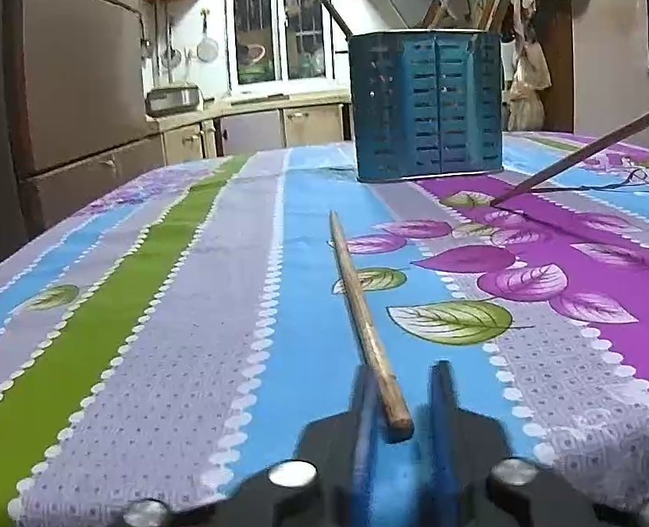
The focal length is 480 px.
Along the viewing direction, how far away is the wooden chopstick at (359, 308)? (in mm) 179 millimetres.
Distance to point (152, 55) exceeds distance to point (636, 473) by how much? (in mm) 2878 millimetres.
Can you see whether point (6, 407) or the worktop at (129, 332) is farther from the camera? The worktop at (129, 332).
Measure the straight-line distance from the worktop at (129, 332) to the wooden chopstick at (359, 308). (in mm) 100 millimetres.
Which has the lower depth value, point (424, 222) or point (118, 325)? Point (118, 325).
